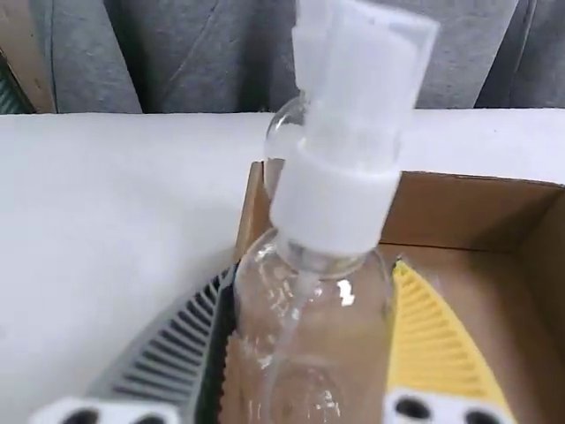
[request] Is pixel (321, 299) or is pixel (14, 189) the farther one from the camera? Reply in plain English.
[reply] From the camera's viewpoint, the farther of pixel (321, 299) and pixel (14, 189) is pixel (14, 189).
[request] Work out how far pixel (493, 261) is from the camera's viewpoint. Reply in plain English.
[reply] The camera depth at pixel (493, 261) is 0.254 m.
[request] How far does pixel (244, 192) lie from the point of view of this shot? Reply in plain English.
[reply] By my estimate, pixel (244, 192) is 0.310 m from the camera.
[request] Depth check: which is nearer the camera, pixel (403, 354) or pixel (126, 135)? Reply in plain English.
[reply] Depth-wise, of pixel (403, 354) and pixel (126, 135), the nearer is pixel (403, 354).
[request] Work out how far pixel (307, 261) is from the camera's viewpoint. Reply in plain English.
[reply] In camera coordinates, pixel (307, 261) has a depth of 0.095 m.
